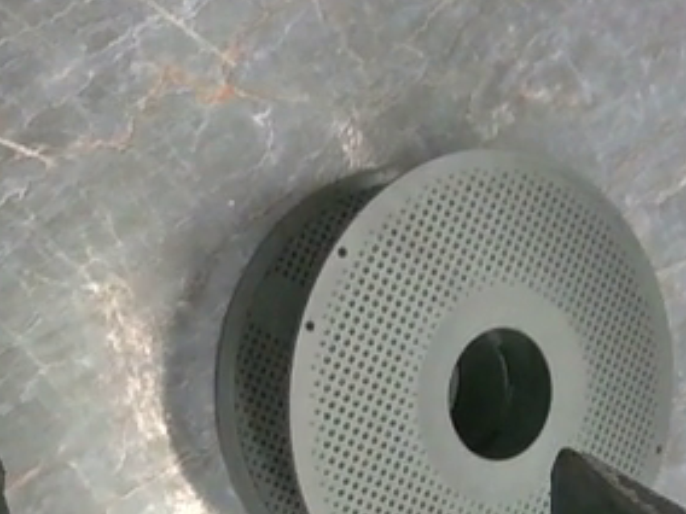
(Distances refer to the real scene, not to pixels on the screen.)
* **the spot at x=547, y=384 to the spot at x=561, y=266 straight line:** 0.050 m
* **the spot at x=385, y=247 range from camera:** 0.358 m
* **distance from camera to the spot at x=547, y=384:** 0.402 m
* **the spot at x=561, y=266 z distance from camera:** 0.403 m
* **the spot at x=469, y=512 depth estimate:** 0.374 m
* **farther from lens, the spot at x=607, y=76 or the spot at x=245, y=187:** the spot at x=607, y=76
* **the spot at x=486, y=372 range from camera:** 0.430 m
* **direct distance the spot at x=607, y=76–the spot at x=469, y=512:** 0.256 m
